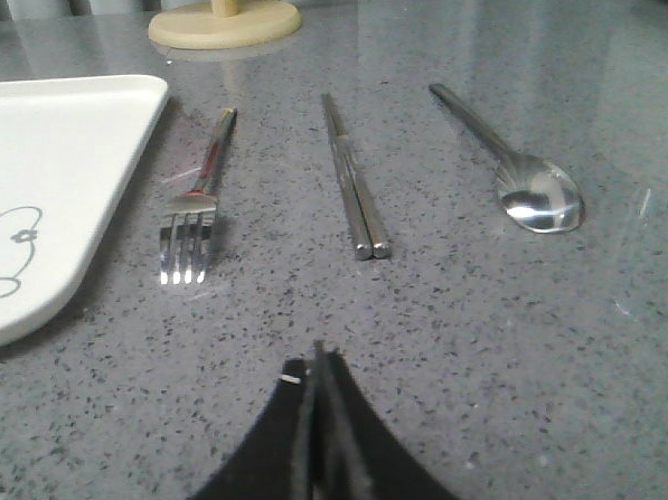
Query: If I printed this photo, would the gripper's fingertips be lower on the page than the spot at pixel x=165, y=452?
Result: No.
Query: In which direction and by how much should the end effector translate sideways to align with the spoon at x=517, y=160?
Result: 105 millimeters to the right to line up with the spoon at x=517, y=160.
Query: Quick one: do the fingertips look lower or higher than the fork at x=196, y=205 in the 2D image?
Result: In the 2D image, the fingertips appear lower than the fork at x=196, y=205.
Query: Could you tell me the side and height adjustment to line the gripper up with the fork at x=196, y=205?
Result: About 53 millimeters to the left and 3 millimeters up.
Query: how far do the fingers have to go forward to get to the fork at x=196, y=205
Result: 137 millimeters more.
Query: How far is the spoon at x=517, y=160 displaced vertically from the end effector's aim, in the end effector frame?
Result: About 13 millimeters up.
